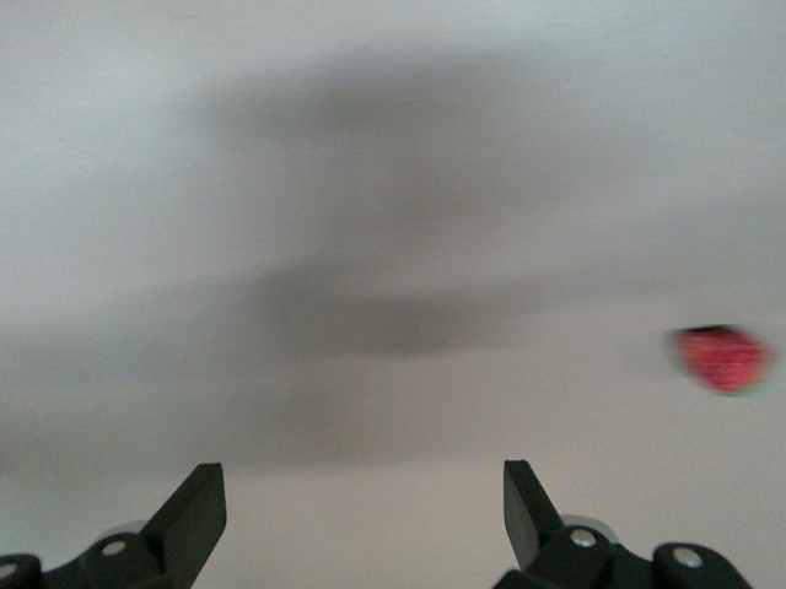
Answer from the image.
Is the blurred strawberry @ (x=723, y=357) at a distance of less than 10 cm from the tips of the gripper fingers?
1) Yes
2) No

2)

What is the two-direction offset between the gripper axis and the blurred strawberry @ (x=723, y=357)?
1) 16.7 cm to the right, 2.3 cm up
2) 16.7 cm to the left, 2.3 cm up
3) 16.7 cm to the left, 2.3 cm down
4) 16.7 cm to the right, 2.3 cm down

1)

